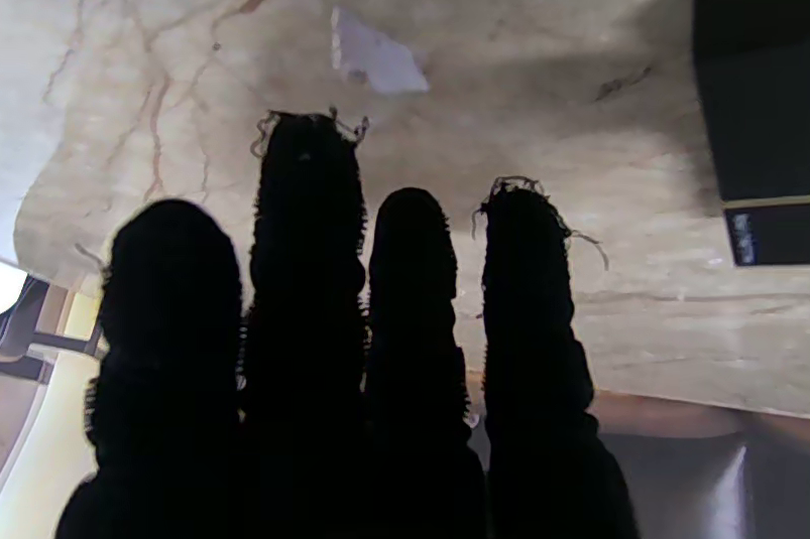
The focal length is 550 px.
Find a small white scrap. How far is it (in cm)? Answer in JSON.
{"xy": [374, 57], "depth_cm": 12.6}
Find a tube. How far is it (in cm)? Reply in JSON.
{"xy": [763, 99], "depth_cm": 9.7}
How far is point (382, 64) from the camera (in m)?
0.13
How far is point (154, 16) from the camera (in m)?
0.13
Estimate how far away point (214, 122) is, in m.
0.17
